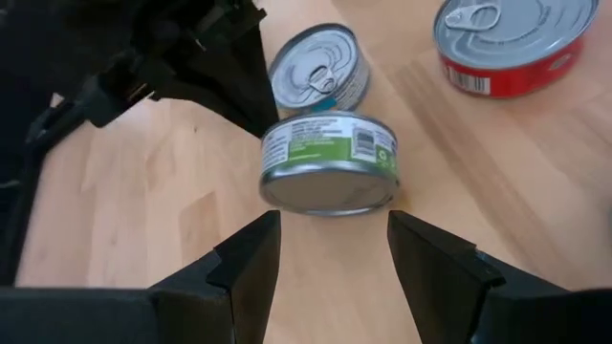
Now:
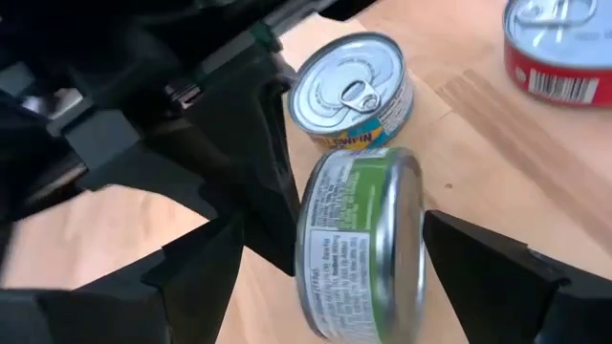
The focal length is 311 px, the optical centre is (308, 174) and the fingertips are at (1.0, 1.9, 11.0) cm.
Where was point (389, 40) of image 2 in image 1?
[349, 32]
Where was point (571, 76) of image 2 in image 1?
[472, 74]
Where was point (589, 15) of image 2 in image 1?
[493, 24]
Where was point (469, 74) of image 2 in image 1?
[413, 64]
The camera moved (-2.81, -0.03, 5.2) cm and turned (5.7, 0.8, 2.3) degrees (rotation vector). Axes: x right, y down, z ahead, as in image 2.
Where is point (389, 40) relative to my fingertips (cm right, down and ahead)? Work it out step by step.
In image 1: (349, 32)
Lens distortion: small
With the camera's turn undone = (349, 32) rotated by (-5.7, -0.8, -2.3) degrees = (338, 67)
Disparity in x = 338 − 389 = -51 px
Pixels from centre = 338 − 308 = 30 px
Depth = (focal length × move right − pixels from centre × move ahead) / disparity = (311 × (-2.81) − 30 × 5.2) / (-51) = (-873.91 − 156) / (-51) = -1029.91 / (-51) = 20.2 cm
Right of the camera = (x − centre x) × depth / focal length = (389 − 308) × 20.2 / 311 = 5.3 cm
Down from the camera = (y − centre y) × depth / focal length = (40 − 174) × 20.2 / 311 = -8.7 cm
Offset = (right, down, depth) − fingertips = (5.3, -8.7, 20.2) − (1.0, 1.9, 11.0) = (4.3, -10.6, 9.2) cm
Between the fingers? no
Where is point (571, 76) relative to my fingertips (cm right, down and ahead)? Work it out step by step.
In image 1: (472, 74)
Lens distortion: small
With the camera's turn undone = (472, 74) rotated by (-5.7, -0.8, -2.3) degrees = (459, 102)
Disparity in x = 459 − 571 = -112 px
Pixels from centre = 459 − 308 = 151 px
Depth = (focal length × move right − pixels from centre × move ahead) / disparity = (311 × (-2.81) − 151 × 5.2) / (-112) = (-873.91 − 785.2) / (-112) = -1659.11 / (-112) = 14.8 cm
Right of the camera ≈ 12.7 cm
Down from the camera ≈ -4.7 cm
Offset = (right, down, depth) − fingertips = (12.7, -4.7, 14.8) − (1.0, 1.9, 11.0) = (11.7, -6.6, 3.8) cm
Between the fingers? no
